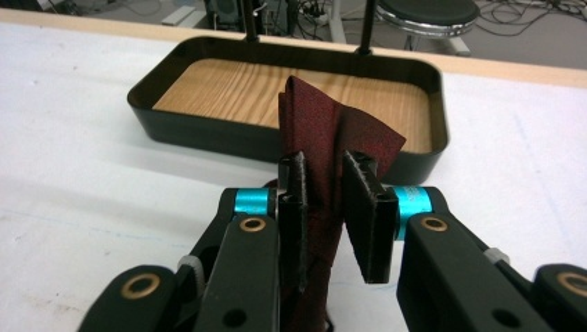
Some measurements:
is there a dark red fabric strip here
True or false? -> True.
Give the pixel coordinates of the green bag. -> I can't spot any green bag.
Give a pixel on a black tray, and its distance along the optical axis in inches. -> (208, 130), 7 in
The spot at (165, 53) — depth? Roughly is fine. Tell me briefly. -> Roughly 11 in from the viewpoint.
